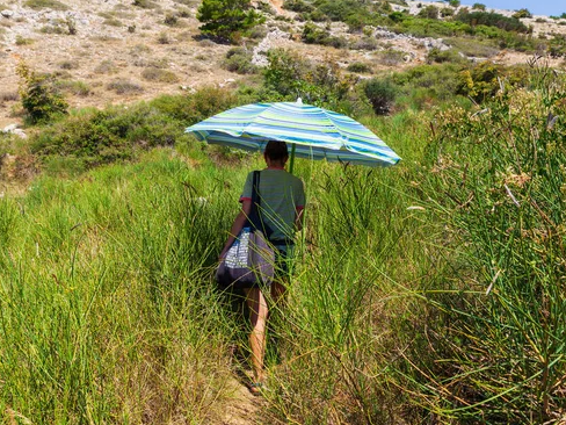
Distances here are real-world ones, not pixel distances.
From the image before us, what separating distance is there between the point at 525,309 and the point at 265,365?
4.95 ft

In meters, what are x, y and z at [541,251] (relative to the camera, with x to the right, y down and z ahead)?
(0.80, 0.12, 1.31)

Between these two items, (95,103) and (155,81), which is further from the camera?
(155,81)

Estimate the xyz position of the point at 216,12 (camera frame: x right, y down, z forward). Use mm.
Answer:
(-4381, -13100, 26359)

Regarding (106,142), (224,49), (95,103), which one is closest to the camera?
(106,142)

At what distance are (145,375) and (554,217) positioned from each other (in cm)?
183

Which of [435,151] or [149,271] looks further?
[435,151]

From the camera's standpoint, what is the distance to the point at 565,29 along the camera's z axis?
126 ft

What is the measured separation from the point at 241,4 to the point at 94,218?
29.9 m

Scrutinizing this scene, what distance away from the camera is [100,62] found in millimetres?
19580

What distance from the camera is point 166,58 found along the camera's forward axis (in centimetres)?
2099

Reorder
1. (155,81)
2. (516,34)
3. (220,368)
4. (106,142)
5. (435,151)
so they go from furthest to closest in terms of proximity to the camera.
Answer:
1. (516,34)
2. (155,81)
3. (106,142)
4. (435,151)
5. (220,368)

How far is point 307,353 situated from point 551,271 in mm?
1035

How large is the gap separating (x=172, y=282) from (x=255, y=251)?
542 millimetres

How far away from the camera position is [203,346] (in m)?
2.26

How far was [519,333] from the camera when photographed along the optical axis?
1381mm

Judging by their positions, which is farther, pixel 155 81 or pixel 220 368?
pixel 155 81

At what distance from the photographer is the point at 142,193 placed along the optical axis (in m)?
4.14

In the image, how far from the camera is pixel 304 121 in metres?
2.74

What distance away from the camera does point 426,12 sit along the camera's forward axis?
143 ft

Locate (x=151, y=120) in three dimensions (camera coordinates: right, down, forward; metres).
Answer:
(-3.84, -2.69, 11.65)

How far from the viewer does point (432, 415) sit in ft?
5.41

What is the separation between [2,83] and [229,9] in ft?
52.9
